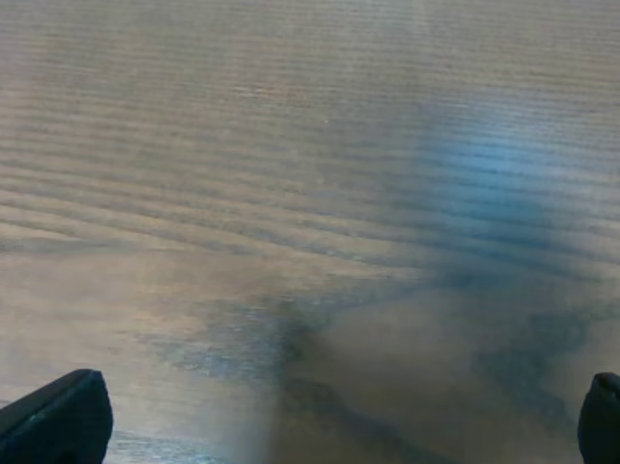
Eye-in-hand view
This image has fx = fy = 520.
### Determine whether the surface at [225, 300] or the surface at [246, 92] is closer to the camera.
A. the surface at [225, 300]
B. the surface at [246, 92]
A

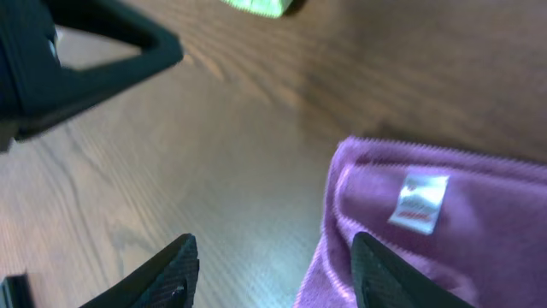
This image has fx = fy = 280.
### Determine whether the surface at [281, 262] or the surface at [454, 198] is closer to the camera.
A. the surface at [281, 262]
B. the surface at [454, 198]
B

